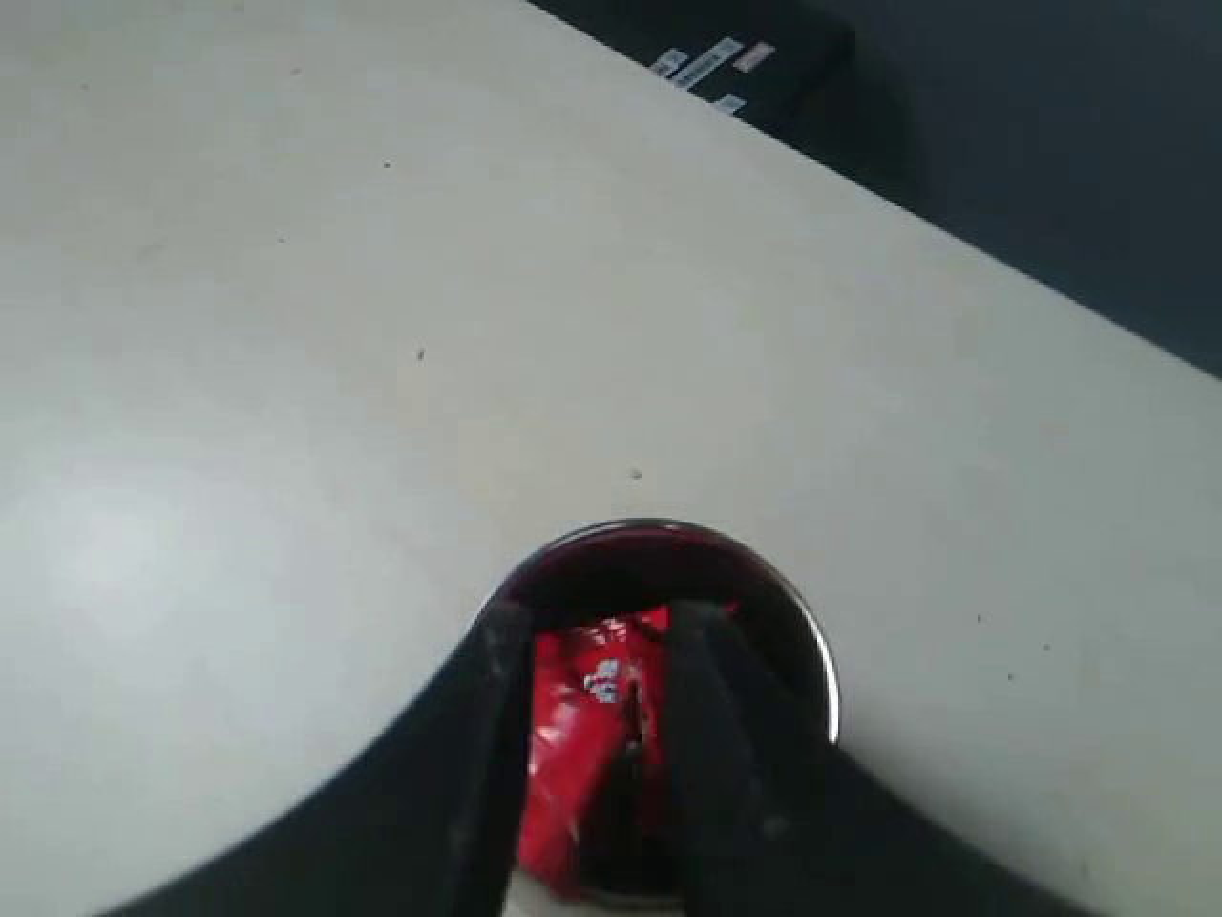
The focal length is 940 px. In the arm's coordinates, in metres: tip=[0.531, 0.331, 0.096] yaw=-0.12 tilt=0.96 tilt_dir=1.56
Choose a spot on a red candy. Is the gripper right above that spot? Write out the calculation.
Red candy: at (575, 747)
Going straight down, the gripper lands at: (630, 741)
Error right in the picture ≈ -0.009 m
Error up in the picture ≈ -0.001 m
Picture right, in the arm's axes = (cos(yaw), sin(yaw)) = (cos(-0.12), sin(-0.12)) = (0.993, -0.120)
Picture up, in the arm's axes = (-sin(yaw), cos(yaw)) = (0.120, 0.993)
Move = error right × picture right + error up × picture up = -0.009 × (0.993, -0.120) + (-0.001) × (0.120, 0.993) = (-0.009, 0.000) m
Target = tip + move = (0.531, 0.331) + (-0.009, 0.000) = (0.522, 0.331) m
Distance to move = √((-0.009)² + 0.000²) = 0.009 m
Lined up (within 0.02 m)? 0.009 < 0.02, so yes
